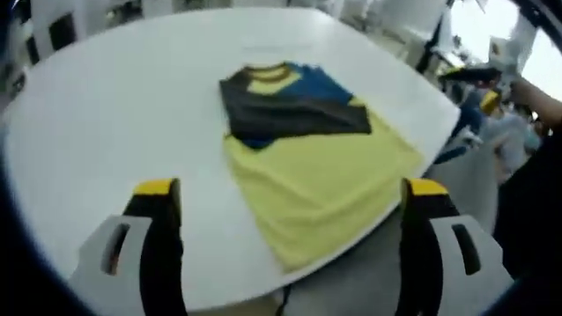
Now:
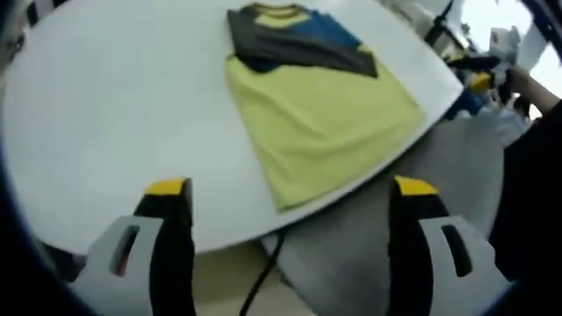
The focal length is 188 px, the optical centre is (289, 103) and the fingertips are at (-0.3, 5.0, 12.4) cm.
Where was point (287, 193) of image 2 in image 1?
[289, 257]
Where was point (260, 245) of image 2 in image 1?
[271, 300]
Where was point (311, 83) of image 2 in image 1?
[306, 152]
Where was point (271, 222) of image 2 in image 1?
[275, 282]
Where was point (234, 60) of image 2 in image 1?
[231, 139]
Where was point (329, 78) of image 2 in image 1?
[323, 144]
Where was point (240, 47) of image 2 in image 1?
[236, 124]
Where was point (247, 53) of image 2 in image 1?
[243, 129]
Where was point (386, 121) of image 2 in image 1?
[381, 175]
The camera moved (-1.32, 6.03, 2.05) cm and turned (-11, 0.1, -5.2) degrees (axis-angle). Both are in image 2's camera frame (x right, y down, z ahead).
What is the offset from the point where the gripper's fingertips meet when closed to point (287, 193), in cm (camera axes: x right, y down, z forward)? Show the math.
In image 1: (289, 257)
Lens distortion: too large to triangulate
Depth ≈ 19.5 cm
Right of the camera ≈ -0.2 cm
Down from the camera ≈ 10.2 cm
From the fingertips = (right, down, depth) - fingertips = (-0.2, 10.2, 19.5) - (-0.3, 5.0, 12.4) = (0.1, 5.2, 7.1) cm
Between the fingers? no
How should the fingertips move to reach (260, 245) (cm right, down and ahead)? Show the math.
In image 1: (271, 300)
Lens distortion: too large to triangulate
Depth ≈ 15.7 cm
Right of the camera ≈ -3.1 cm
Down from the camera ≈ 15.2 cm
From the fingertips = (right, down, depth) - fingertips = (-3.1, 15.2, 15.7) - (-0.3, 5.0, 12.4) = (-2.8, 10.2, 3.3) cm
Between the fingers? no
